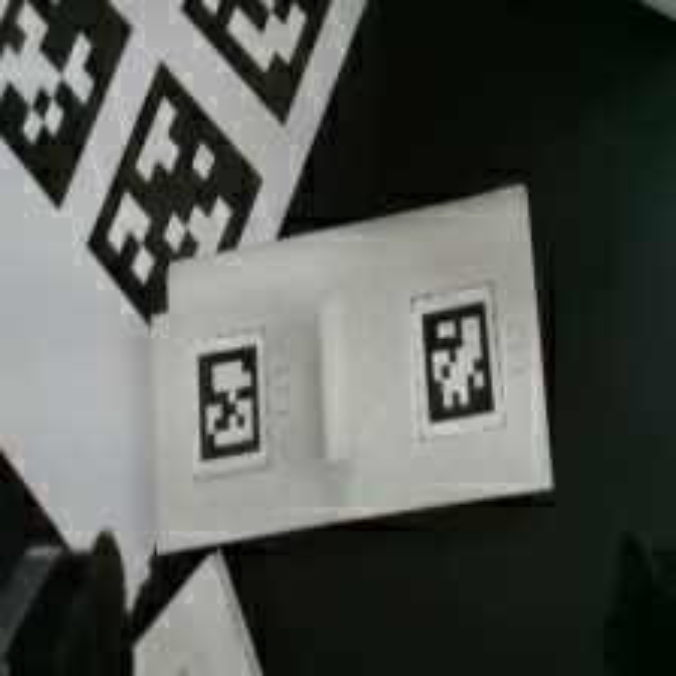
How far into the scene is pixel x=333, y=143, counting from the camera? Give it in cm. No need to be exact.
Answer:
Along the camera's viewing axis, pixel x=333, y=143 is 17 cm out.
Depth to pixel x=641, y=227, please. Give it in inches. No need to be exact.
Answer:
Pixel x=641, y=227 has a depth from the camera of 6 in.
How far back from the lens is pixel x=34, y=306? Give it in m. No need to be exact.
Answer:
Looking through the camera, pixel x=34, y=306 is about 0.18 m away.
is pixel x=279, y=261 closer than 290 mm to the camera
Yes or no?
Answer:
Yes
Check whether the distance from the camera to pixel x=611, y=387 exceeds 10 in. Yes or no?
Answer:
No
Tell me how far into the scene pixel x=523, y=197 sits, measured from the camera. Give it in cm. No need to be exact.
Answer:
Looking through the camera, pixel x=523, y=197 is about 15 cm away.
